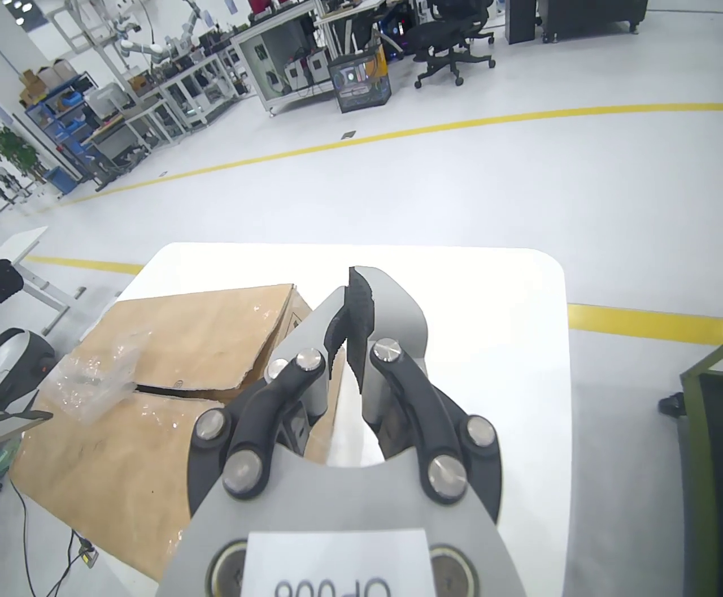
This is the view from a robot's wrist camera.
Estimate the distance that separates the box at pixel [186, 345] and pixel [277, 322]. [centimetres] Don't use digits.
ten centimetres

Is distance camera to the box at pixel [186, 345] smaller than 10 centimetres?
no

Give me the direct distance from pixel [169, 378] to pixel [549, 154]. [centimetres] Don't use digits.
one hundred eighty-seven centimetres

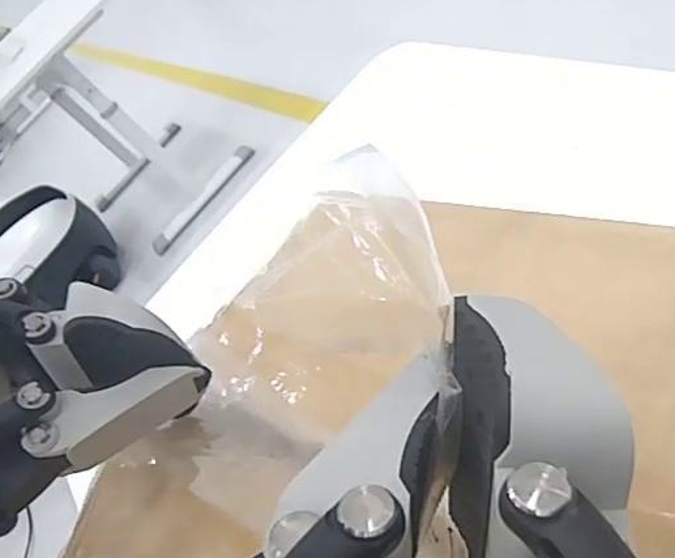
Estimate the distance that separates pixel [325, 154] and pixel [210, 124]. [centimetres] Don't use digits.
two hundred three centimetres

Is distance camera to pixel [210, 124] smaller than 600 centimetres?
yes

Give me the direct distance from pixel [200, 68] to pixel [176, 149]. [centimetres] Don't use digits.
sixty-one centimetres

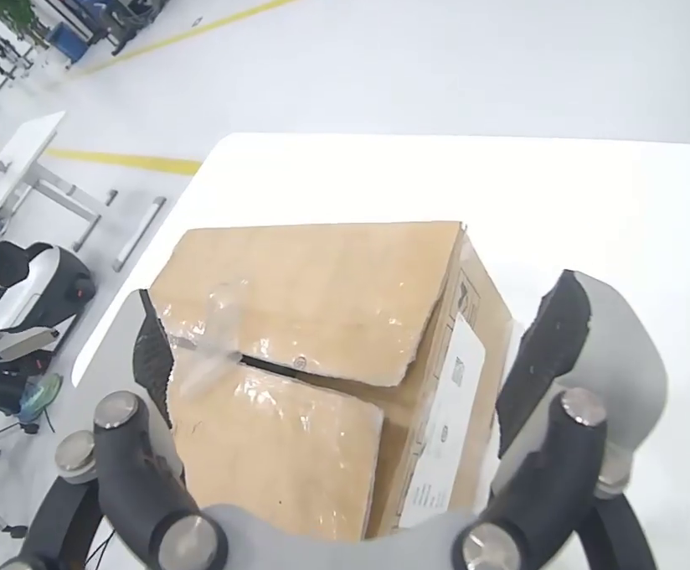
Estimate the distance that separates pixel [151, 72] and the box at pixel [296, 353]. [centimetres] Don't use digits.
four hundred nine centimetres

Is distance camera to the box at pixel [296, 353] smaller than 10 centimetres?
no

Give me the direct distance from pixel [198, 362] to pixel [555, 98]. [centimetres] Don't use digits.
one hundred thirty-two centimetres

